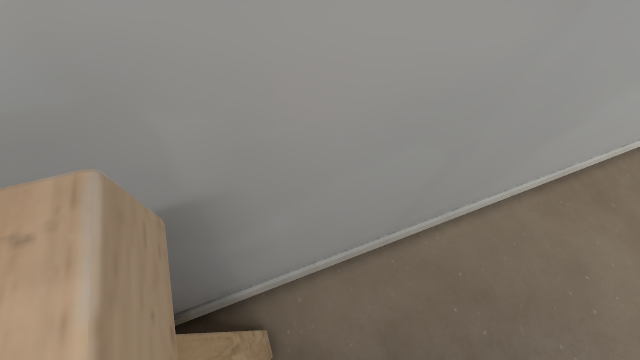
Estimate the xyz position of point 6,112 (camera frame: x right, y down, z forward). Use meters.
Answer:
(-0.162, -0.035, 0.133)

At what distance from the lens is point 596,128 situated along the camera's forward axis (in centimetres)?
64.7

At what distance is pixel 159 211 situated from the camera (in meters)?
0.26

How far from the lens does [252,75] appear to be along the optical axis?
6.60 inches

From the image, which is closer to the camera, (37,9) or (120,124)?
(37,9)

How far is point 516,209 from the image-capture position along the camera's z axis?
1.00 metres

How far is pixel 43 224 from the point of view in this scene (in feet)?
0.23

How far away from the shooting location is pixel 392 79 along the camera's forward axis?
0.721 ft

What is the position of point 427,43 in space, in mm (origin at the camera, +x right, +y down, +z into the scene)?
(83, -106, 200)

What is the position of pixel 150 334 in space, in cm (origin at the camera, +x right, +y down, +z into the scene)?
(-5.4, 4.9, 8.2)

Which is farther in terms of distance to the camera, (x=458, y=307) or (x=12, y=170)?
(x=458, y=307)

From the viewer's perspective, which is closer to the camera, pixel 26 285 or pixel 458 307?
pixel 26 285

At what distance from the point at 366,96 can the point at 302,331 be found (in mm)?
740

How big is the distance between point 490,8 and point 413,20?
0.07m

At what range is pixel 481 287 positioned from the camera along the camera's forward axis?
2.780 feet

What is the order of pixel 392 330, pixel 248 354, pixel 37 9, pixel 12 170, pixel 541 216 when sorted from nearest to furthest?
pixel 37 9 < pixel 12 170 < pixel 248 354 < pixel 392 330 < pixel 541 216

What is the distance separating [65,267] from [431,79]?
0.879 feet

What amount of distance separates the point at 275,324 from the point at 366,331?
269mm

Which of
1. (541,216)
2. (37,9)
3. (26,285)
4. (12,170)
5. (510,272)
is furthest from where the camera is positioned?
(541,216)

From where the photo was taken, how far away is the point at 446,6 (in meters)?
0.18

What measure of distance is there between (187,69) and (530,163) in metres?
0.86

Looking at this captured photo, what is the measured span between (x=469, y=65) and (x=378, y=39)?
11.8cm

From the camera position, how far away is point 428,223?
33.58 inches
